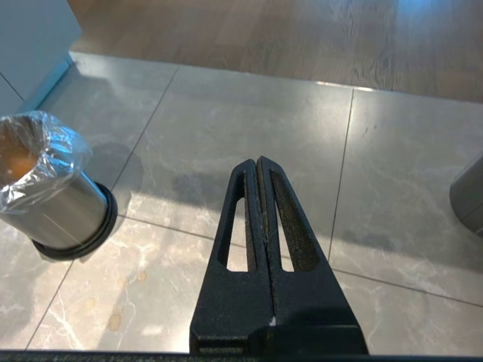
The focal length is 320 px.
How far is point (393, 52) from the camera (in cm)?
106.0
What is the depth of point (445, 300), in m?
0.667
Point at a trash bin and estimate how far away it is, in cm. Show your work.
Pixel: (0, 165)
Endpoints: (12, 225), (71, 129)
Size in pixels = √((71 - 12)² + (225 - 129)²) = 113 px
Real size ≈ 22.7 cm
Depth = focal length · real size / size in pixels = 320 · 22.7 / 113 = 64.3 cm
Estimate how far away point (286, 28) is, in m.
1.166
